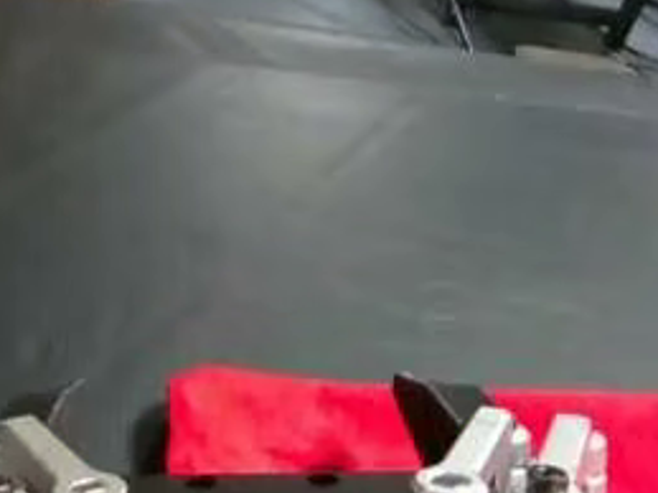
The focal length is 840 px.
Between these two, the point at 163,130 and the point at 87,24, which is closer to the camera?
the point at 163,130

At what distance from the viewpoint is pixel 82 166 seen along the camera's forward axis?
0.986ft

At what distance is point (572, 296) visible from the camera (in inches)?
12.71

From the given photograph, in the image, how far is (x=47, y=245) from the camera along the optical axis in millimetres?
269

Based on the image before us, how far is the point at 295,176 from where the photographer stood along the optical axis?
0.331m

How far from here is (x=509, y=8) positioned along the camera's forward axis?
2.415m

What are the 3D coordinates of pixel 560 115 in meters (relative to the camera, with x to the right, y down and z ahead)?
(0.110, -0.064, 0.419)

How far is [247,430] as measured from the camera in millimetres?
255

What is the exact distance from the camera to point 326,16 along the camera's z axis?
2.167 meters

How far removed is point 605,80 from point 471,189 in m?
0.148

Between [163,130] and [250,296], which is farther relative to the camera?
[163,130]

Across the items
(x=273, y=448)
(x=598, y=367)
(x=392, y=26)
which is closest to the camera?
(x=273, y=448)

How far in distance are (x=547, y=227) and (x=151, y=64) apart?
7.12 inches

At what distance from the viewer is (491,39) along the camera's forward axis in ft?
7.493

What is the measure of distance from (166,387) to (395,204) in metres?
0.131

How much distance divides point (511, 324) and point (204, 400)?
11.8 centimetres

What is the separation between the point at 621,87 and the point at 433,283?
210 millimetres

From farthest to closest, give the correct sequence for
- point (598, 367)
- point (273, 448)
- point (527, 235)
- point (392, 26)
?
point (392, 26), point (527, 235), point (598, 367), point (273, 448)

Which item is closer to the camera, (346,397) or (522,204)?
(346,397)

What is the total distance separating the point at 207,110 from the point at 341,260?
9.4cm

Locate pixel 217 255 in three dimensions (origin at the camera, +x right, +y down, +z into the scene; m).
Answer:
(-0.039, 0.003, 0.287)

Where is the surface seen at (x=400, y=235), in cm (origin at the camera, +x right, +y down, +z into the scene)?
(2.6, -0.5, 32.2)

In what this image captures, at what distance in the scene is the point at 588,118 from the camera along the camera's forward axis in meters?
0.424
